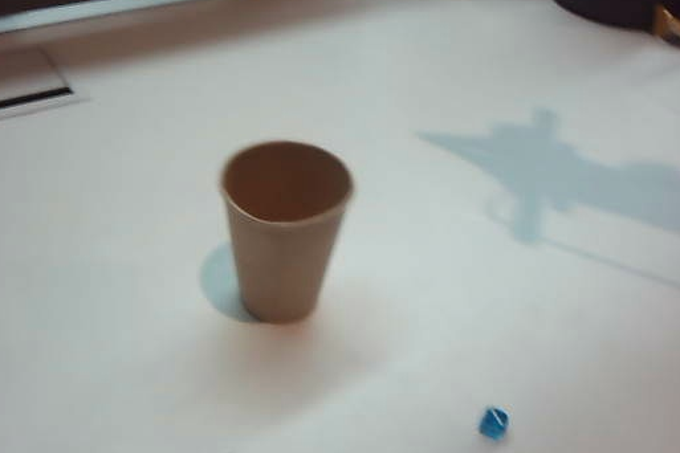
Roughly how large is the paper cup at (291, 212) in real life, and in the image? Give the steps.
Actual span ≈ 10.5 cm
Endpoints: (278, 140), (310, 312)
Span in pixels = sqrt((310 - 278)^2 + (312 - 140)^2) = 175 px
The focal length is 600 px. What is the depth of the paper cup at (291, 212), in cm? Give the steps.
Depth = focal length * actual span / span in pixels = 600 * 10.5 / 175 = 36.0 cm
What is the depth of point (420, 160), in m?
0.507
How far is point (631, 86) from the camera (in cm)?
63.1
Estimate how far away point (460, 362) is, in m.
0.362
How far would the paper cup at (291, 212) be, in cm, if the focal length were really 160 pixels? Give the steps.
Depth = focal length * actual span / span in pixels = 160 * 10.5 / 175 = 9.6 cm
